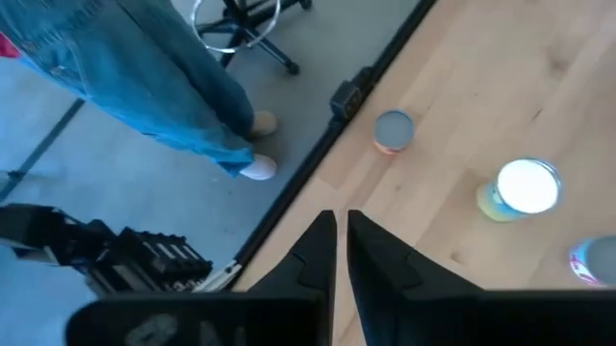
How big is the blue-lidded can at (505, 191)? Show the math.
Real span ≈ 10.4 cm
Edge pixels: (477, 200), (559, 177)
Span in the image = √((559 - 477)² + (200 - 177)²) = 85 px
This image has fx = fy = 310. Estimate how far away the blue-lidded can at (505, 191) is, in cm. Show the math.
Distance from the camera = focal length · real span / span in the image = 310 · 10.4 / 85 = 37.9 cm
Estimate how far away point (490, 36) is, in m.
0.52
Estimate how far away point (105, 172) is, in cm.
163.5
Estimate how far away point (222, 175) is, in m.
1.48
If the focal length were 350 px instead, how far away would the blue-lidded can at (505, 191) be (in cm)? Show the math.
Distance from the camera = focal length · real span / span in the image = 350 · 10.4 / 85 = 42.8 cm
